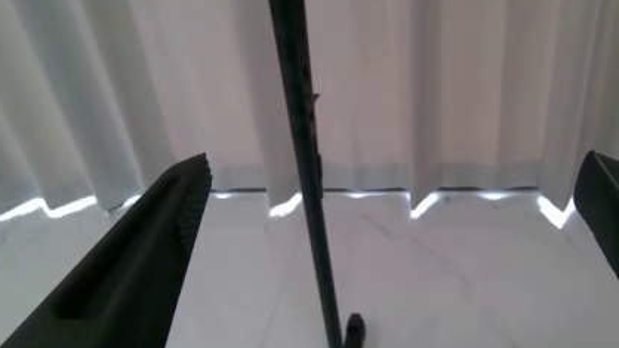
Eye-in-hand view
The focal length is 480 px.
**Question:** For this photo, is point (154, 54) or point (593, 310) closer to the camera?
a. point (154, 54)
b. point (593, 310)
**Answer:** b

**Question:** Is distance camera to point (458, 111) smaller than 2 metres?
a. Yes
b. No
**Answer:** a

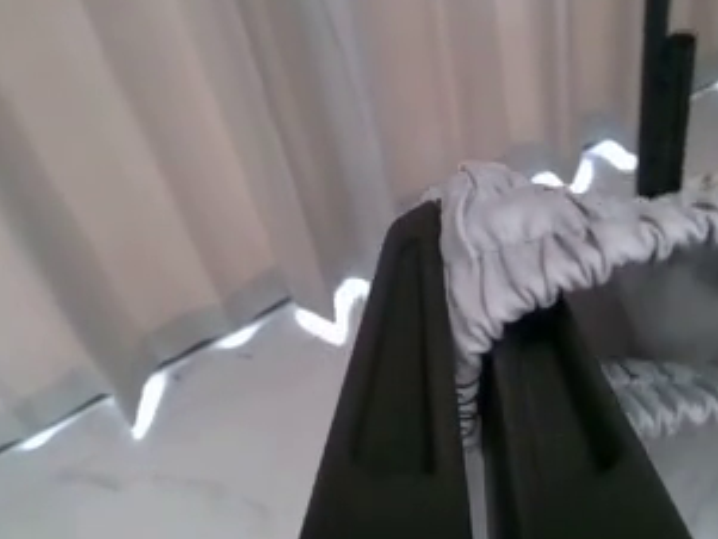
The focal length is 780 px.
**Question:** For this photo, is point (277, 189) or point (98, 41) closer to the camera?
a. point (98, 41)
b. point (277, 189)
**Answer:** a

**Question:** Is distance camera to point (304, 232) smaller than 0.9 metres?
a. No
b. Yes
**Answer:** a

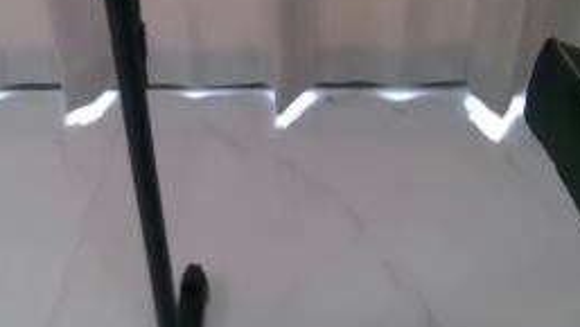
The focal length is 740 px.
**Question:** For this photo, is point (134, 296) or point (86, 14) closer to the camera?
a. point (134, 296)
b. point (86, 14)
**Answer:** a

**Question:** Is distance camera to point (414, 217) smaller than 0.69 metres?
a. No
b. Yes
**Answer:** a

